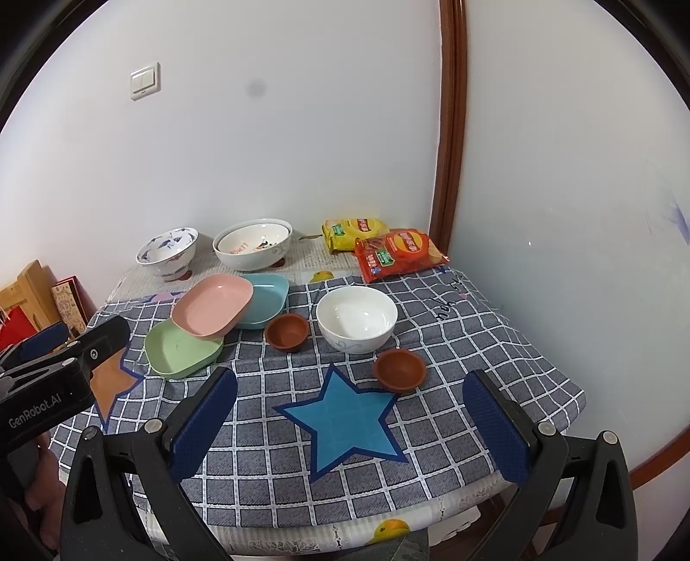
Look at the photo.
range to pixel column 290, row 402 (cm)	33.1
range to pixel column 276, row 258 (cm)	56.6
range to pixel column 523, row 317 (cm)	52.1
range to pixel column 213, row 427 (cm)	8.2
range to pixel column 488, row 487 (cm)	22.4
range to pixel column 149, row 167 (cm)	49.8
